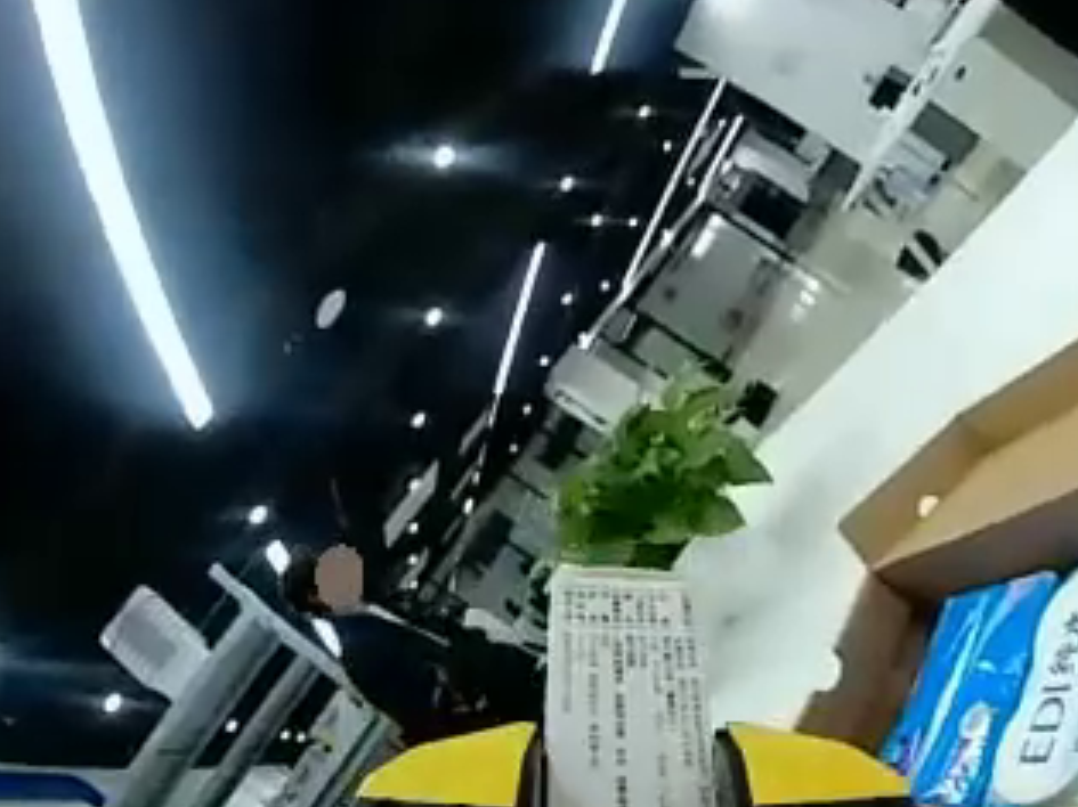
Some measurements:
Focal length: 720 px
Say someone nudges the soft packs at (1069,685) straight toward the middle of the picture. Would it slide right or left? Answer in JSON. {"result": "left"}
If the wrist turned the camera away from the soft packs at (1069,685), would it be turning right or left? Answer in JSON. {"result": "left"}
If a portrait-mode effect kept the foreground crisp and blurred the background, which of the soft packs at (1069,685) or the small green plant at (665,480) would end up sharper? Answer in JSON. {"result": "the soft packs"}
